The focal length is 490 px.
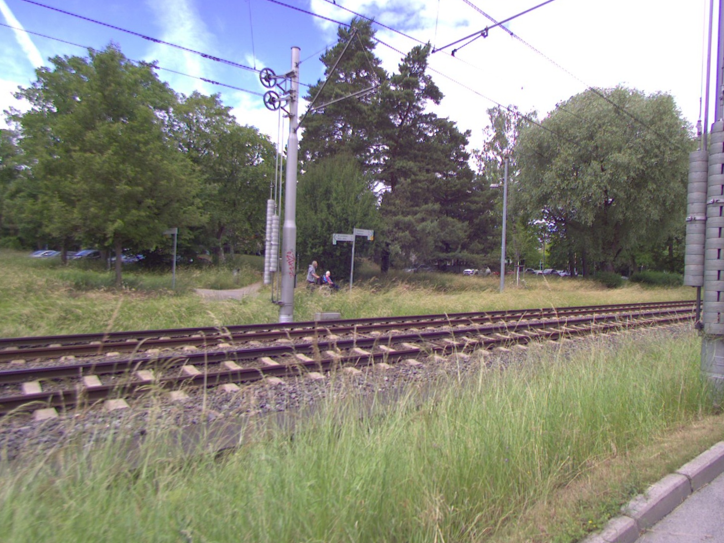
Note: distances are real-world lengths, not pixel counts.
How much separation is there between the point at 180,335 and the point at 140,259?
81.2 feet

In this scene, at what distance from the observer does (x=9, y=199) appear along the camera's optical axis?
1332 inches

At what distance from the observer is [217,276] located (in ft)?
94.5

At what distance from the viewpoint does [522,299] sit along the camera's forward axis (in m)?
24.1

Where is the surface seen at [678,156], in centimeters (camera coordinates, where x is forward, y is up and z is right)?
(3597, 834, 2384)

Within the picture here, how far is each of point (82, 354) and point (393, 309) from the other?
1095cm

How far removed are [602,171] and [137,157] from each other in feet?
107

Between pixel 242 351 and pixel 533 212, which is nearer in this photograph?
pixel 242 351

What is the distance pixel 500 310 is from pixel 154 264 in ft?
85.0

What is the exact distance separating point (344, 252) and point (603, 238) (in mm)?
26244

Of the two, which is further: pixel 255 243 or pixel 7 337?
pixel 255 243

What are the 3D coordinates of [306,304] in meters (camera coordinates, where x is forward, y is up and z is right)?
(16.91, -1.08, -1.88)

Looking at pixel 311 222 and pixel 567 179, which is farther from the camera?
pixel 567 179

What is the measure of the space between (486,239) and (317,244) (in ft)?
69.1

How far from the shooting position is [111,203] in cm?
1844

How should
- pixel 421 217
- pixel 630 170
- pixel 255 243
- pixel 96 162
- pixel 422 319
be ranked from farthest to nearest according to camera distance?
pixel 255 243 > pixel 630 170 > pixel 421 217 > pixel 96 162 > pixel 422 319

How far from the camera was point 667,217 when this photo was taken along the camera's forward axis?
138 ft

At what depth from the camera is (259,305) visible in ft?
52.6

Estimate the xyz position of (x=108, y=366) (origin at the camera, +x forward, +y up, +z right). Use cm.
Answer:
(707, -130, -358)

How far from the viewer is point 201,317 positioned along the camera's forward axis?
573 inches

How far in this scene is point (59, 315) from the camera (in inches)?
507

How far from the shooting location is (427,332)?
11.1 meters

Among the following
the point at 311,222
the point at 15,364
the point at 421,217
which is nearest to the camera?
the point at 15,364
